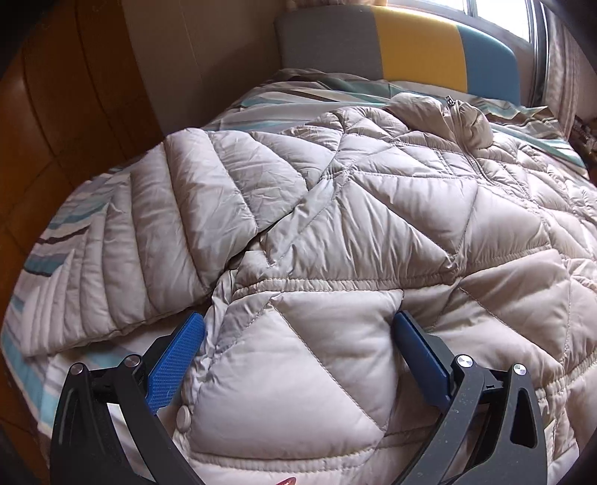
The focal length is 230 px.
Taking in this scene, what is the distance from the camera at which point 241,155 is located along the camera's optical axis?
0.167m

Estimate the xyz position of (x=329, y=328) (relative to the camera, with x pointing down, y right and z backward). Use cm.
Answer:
(3.1, 1.2, -8.5)

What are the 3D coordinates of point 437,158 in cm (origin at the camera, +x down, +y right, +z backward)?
(-9.2, 14.2, -19.2)

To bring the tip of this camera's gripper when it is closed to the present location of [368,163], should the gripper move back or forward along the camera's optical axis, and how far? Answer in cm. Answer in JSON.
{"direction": "forward", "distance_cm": 3.4}

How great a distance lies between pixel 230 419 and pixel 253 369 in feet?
0.076

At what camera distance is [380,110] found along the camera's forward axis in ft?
0.781

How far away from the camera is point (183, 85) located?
3.268 feet

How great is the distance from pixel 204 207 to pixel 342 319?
0.105m

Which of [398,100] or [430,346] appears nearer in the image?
[430,346]

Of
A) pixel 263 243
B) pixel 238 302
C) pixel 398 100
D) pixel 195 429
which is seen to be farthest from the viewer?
pixel 398 100

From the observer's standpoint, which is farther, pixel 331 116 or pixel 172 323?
pixel 331 116

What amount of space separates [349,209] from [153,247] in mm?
128

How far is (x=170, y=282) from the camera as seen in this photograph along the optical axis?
0.420ft

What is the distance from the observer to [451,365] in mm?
60

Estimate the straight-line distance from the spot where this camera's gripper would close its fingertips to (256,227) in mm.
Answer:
53

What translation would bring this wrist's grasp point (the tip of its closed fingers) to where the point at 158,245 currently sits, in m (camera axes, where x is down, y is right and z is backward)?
(-0.037, -0.094, -0.004)

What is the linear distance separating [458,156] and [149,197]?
304 mm

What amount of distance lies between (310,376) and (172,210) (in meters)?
0.134

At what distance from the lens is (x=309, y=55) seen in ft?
2.067

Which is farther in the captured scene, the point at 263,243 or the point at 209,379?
the point at 263,243

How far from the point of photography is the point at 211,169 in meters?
0.150

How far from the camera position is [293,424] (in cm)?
6.2

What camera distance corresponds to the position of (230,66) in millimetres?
909

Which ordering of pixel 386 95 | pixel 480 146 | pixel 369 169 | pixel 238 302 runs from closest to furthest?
1. pixel 238 302
2. pixel 369 169
3. pixel 480 146
4. pixel 386 95

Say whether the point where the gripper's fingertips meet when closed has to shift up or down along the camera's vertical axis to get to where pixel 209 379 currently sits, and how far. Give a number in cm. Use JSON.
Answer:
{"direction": "down", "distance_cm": 2.0}

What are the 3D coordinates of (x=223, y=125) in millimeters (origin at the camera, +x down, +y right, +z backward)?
(-277, -170, -444)

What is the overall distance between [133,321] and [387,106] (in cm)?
35.4
